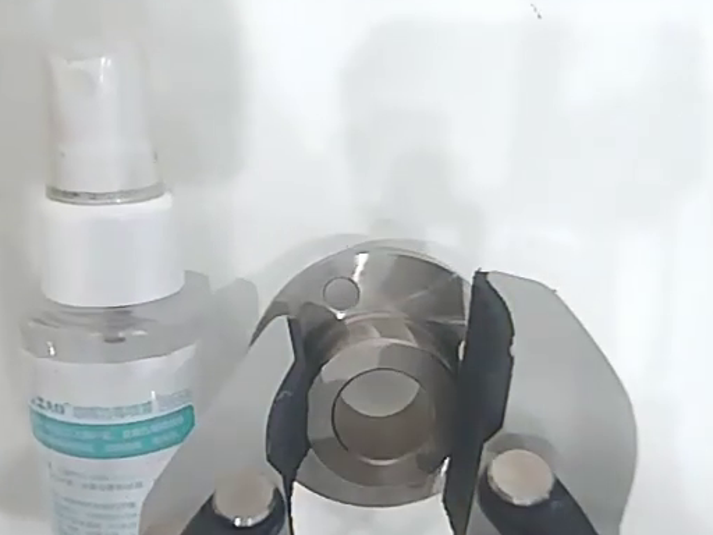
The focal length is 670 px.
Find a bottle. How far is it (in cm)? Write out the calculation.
Pixel: (114, 330)
Edge pixels: (42, 291), (209, 308)
Apparent size = sqrt((209 - 42)**2 + (308 - 291)**2) = 168 px
True size ~ 3.4 cm
Depth = focal length * true size / apparent size = 670 * 3.4 / 168 = 13.6 cm
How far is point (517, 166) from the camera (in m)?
0.14
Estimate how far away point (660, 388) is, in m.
0.16
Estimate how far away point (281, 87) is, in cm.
13.6
